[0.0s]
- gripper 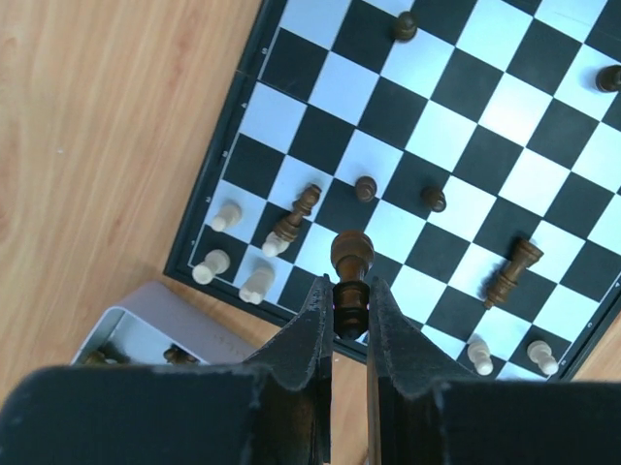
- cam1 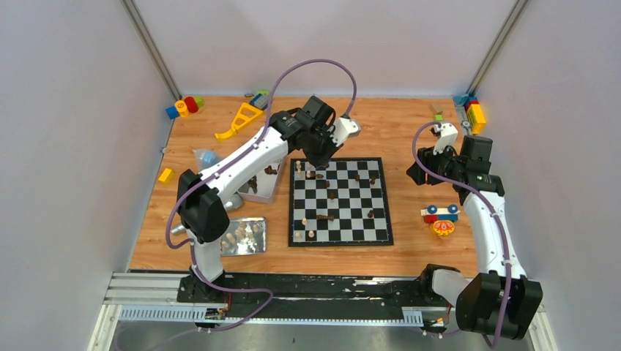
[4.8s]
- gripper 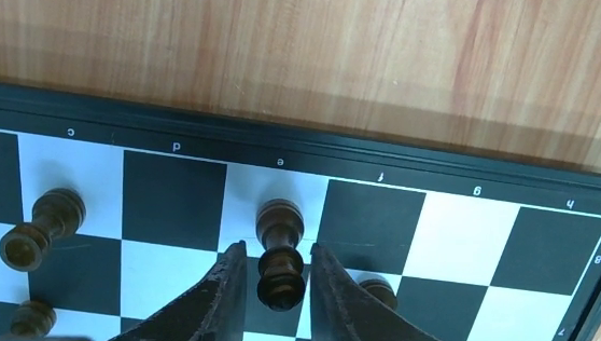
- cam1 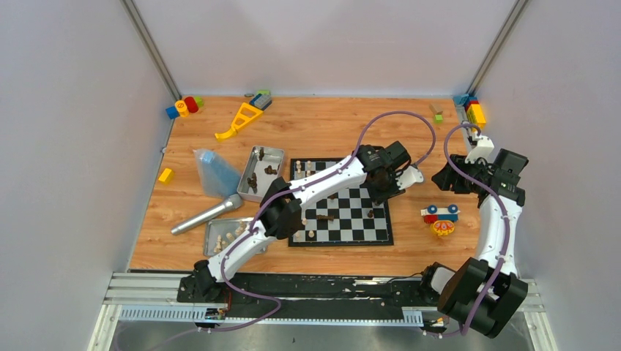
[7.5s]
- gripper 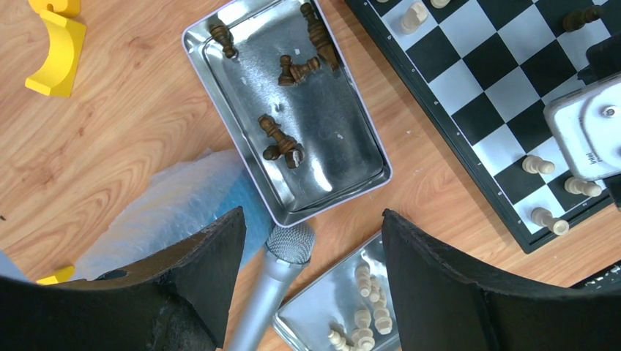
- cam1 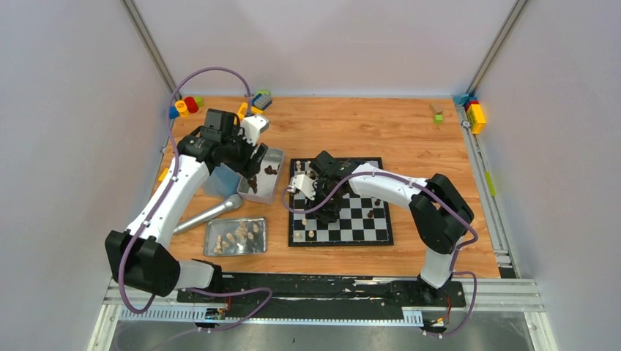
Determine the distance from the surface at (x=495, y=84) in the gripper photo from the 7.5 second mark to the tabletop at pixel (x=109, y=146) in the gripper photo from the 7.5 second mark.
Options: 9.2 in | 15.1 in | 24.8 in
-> 15.1 in
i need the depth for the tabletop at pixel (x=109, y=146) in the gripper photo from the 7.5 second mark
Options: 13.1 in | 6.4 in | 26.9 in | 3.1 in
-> 13.1 in
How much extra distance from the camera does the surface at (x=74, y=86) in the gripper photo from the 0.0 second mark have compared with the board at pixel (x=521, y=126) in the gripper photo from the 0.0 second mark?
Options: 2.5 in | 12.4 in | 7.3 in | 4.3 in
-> 2.5 in
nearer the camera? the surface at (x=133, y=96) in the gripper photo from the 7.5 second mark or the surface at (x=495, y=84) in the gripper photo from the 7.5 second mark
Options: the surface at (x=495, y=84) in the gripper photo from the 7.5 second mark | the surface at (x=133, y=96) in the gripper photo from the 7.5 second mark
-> the surface at (x=495, y=84) in the gripper photo from the 7.5 second mark
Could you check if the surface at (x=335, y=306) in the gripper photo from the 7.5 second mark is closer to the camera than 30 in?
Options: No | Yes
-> Yes
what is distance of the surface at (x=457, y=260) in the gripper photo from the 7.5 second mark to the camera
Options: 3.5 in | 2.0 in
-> 3.5 in
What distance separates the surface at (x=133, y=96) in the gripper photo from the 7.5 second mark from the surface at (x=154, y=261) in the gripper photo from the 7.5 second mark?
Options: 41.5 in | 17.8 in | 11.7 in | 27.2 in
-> 11.7 in
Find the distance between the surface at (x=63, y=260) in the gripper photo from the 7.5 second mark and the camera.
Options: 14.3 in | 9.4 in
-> 14.3 in
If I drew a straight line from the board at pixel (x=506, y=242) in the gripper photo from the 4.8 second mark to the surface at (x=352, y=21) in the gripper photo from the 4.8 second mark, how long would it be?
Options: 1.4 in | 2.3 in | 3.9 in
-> 3.9 in
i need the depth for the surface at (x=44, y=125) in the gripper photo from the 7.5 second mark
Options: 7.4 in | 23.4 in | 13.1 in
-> 13.1 in
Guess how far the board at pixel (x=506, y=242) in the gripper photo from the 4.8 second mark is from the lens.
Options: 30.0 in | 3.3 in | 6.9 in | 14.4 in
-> 6.9 in
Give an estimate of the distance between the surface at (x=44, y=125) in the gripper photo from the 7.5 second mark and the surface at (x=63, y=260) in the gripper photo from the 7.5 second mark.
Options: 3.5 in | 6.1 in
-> 6.1 in
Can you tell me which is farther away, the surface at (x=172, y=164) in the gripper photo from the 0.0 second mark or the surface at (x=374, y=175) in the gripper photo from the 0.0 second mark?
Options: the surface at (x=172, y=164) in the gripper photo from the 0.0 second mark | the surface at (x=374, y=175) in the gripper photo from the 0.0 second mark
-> the surface at (x=172, y=164) in the gripper photo from the 0.0 second mark
